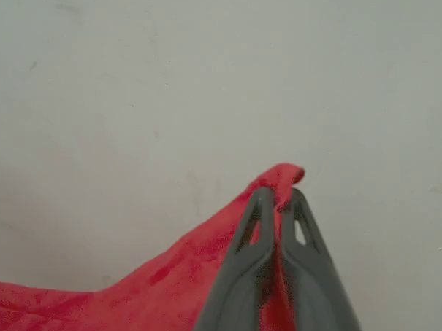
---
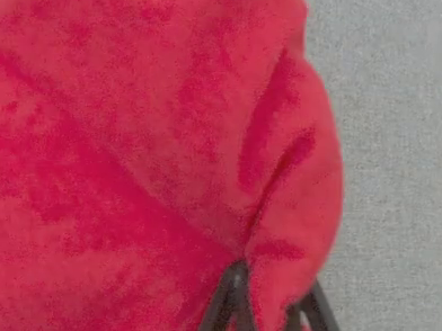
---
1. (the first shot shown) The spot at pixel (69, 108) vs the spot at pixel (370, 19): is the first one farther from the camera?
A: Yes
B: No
A
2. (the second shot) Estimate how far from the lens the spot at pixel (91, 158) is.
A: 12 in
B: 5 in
B
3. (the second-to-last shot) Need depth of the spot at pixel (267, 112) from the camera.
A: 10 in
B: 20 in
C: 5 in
A
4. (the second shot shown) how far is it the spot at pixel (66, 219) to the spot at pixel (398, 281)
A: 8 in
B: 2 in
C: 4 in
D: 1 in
A
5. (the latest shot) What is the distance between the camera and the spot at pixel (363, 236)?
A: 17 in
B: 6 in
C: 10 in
C
